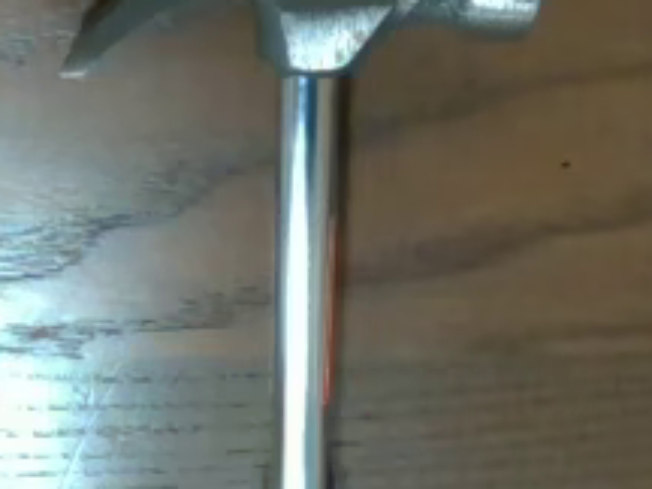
The distance from the camera to point column 203, row 357 comes out to 16.9 cm.
Given point column 357, row 58 and point column 76, row 363, the farther one from the lens is point column 76, row 363.
In camera coordinates, point column 10, row 339 has a depth of 16.4 cm.
Measured from the camera, the closer of point column 372, row 433 and point column 390, row 46 is point column 390, row 46.
Point column 378, row 333 lies at roughly 17.0 cm from the camera.
The segment joining point column 357, row 58 and point column 378, row 333 has a length of 5.3 cm.
